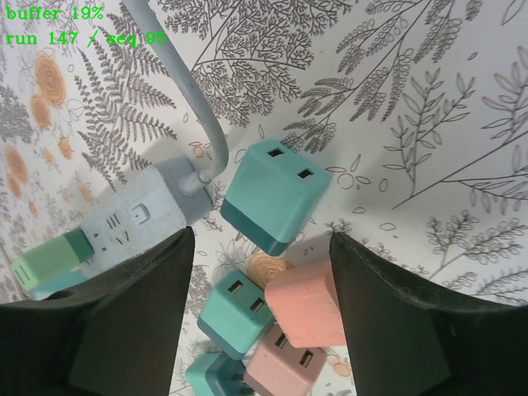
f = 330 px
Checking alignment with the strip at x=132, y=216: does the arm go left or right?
I'm going with left.
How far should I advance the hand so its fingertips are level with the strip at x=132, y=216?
Close to 1.8 inches.
